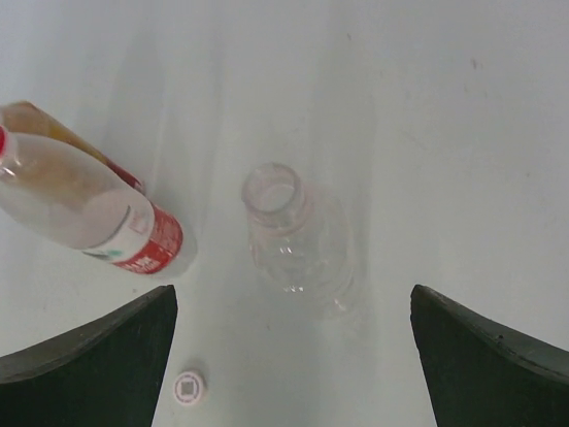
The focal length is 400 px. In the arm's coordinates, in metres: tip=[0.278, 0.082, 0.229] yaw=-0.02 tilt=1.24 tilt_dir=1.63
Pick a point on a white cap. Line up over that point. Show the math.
White cap: pixel (189, 384)
Spot straight below the gripper: (350, 350)
Error right in the picture ≈ -0.142 m
Error up in the picture ≈ -0.028 m
Picture right, in the arm's axes = (cos(yaw), sin(yaw)) = (cos(-0.02), sin(-0.02)) = (1.000, -0.020)
Picture up, in the arm's axes = (-sin(yaw), cos(yaw)) = (0.020, 1.000)
Move = error right × picture right + error up × picture up = -0.142 × (1.000, -0.020) + (-0.028) × (0.020, 1.000) = (-0.143, -0.025) m
New position = tip + move = (0.278, 0.082) + (-0.143, -0.025) = (0.135, 0.057) m
Distance to move = √((-0.143)² + (-0.025)²) = 0.145 m
Already lined up (within 0.02 m)? 0.145 ≥ 0.02, so no
